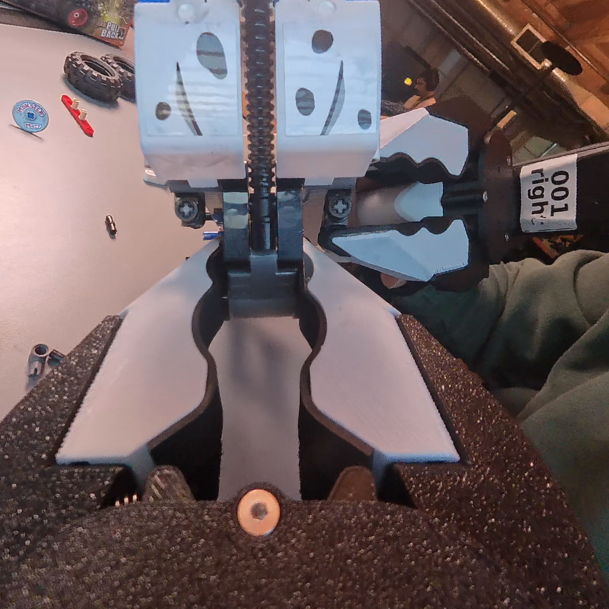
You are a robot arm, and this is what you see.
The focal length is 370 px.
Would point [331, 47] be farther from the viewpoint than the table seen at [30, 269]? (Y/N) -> N
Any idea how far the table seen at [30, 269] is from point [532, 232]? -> 0.292 m
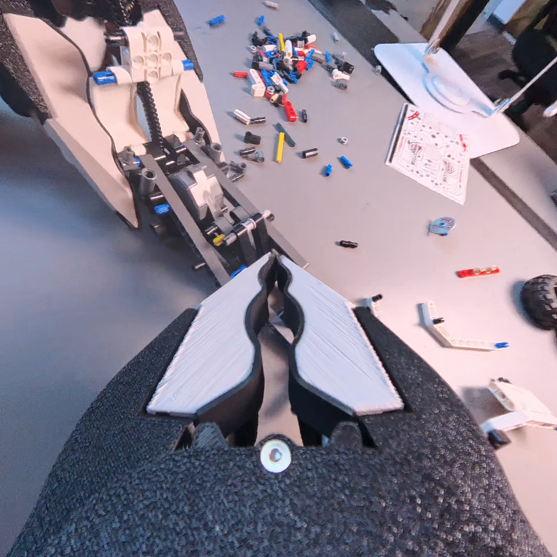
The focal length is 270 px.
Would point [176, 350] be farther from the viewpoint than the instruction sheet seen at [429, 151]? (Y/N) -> N
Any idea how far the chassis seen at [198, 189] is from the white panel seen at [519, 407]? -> 0.274 m
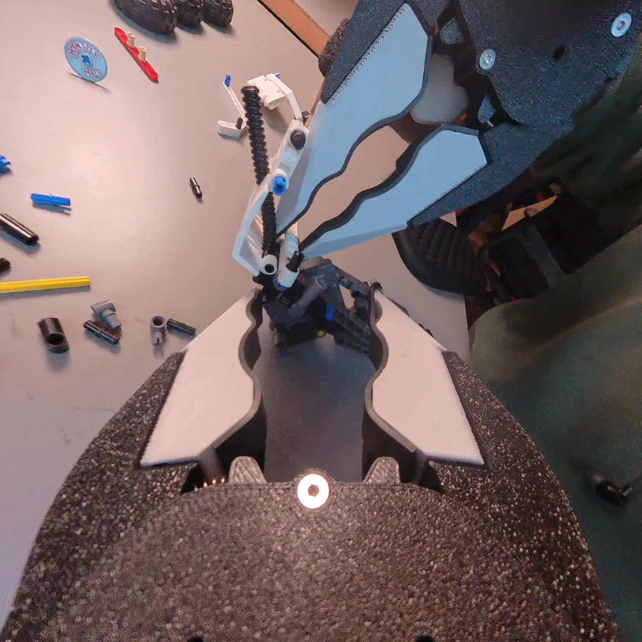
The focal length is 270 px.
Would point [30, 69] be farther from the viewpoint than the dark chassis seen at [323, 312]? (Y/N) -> Y
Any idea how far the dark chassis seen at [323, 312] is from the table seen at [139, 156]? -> 0.181 m
